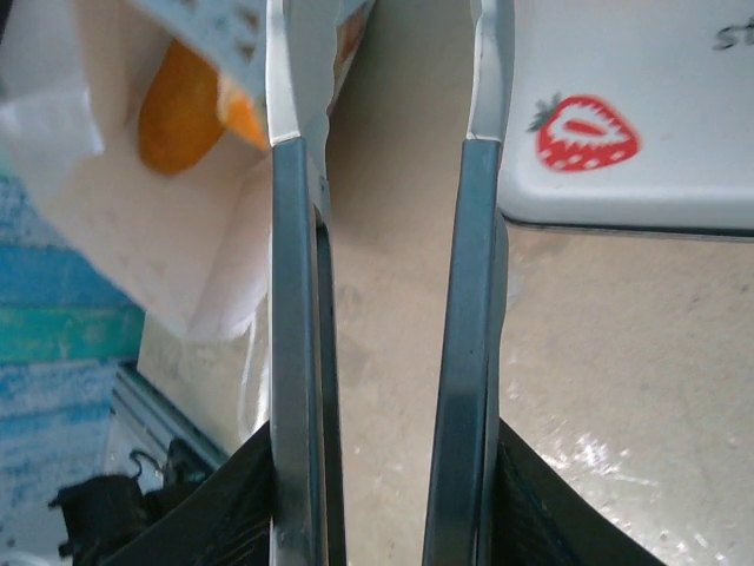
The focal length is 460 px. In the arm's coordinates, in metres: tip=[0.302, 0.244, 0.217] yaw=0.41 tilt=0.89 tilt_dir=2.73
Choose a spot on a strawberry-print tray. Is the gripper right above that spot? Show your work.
Strawberry-print tray: pixel (632, 117)
Going straight down, the gripper lands at: (384, 437)
Offset right in the picture ≈ 0.013 m
Offset up in the picture ≈ 0.142 m
Picture right, in the arm's axes = (cos(yaw), sin(yaw)) = (cos(0.41), sin(0.41)) = (0.917, 0.399)
Picture up, in the arm's axes = (-sin(yaw), cos(yaw)) = (-0.399, 0.917)
Move = offset right * picture right + offset up * picture up = 0.013 * (0.917, 0.399) + 0.142 * (-0.399, 0.917) = (-0.045, 0.135) m
New position = tip + move = (0.302, 0.244) + (-0.045, 0.135) = (0.257, 0.379) m
Length of the move = sqrt((-0.045)^2 + 0.135^2) = 0.142 m
Lined up (within 0.02 m)? 0.142 >= 0.02, so no
